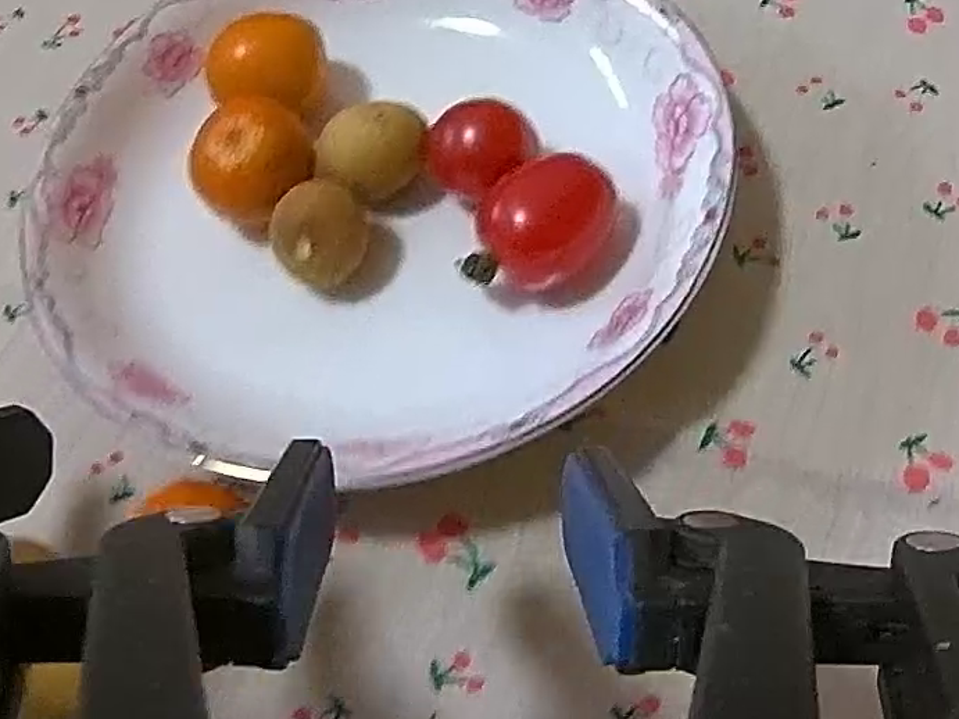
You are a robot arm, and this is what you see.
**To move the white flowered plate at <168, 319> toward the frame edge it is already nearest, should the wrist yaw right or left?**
Right

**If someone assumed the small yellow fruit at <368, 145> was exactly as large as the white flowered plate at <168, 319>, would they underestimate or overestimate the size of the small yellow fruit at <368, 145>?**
Overestimate

